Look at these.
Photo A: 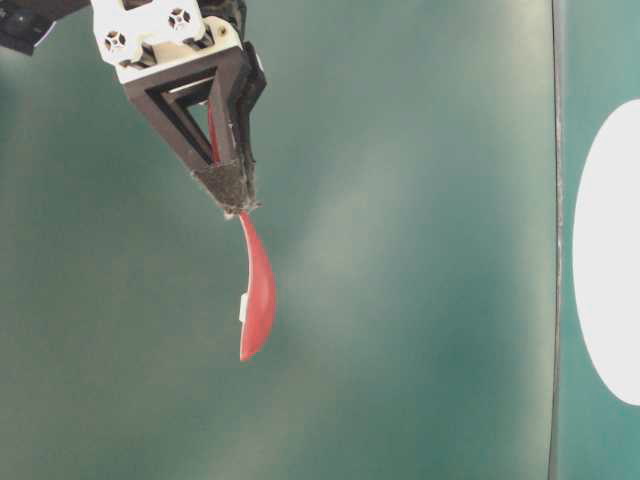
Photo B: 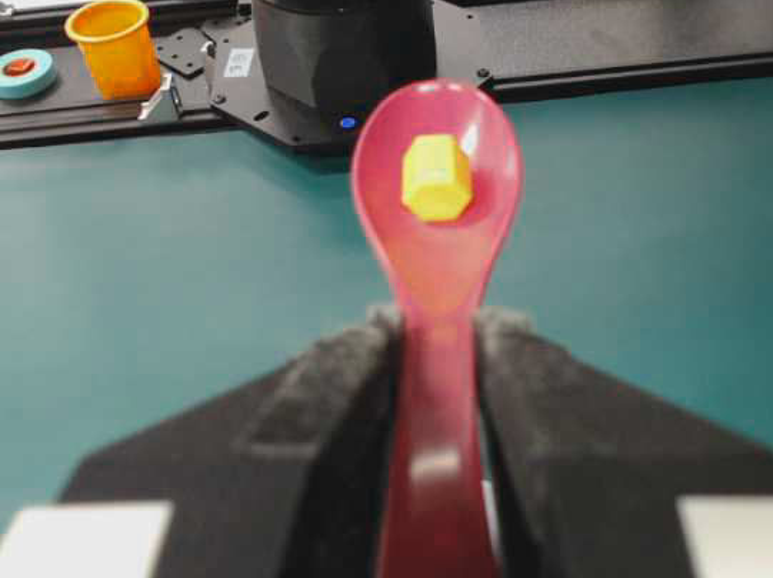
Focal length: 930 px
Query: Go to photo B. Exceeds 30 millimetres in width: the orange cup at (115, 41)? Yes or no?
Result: yes
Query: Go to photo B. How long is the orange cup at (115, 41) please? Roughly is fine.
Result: 72 millimetres
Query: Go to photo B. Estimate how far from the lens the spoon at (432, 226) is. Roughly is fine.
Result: 173 millimetres
